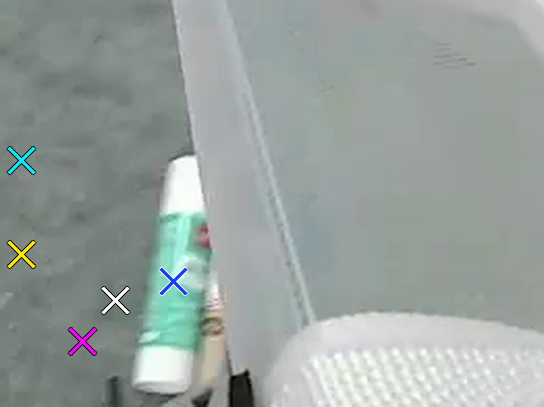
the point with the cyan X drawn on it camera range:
35.5 cm.
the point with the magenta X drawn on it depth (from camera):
33.8 cm.
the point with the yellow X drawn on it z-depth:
34.3 cm.
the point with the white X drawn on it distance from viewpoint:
34.8 cm.
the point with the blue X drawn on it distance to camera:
34.5 cm.
